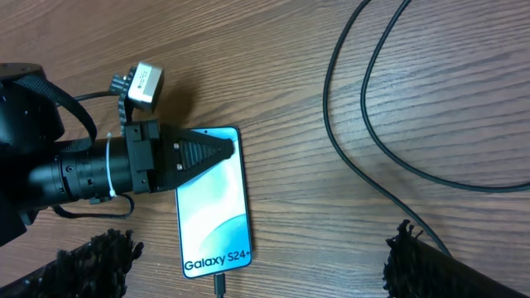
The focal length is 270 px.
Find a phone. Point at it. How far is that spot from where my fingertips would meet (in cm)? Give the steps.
Where the fingertips would meet: pixel (262, 246), depth ≈ 9.5 cm
Phone: pixel (210, 197), depth ≈ 30.6 cm
Ahead = object depth − fingertip depth = 30.6 − 9.5 = 21.1 cm
Right of the fingertips ≈ -5.9 cm
Down from the fingertips ≈ 2.2 cm
Straight-line distance = √(ahead² + right² + down²) = √(21.1² + (-5.9)² + 2.2²) = 22.0 cm
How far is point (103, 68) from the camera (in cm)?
40.9
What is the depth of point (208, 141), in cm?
29.1
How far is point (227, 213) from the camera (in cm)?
30.7
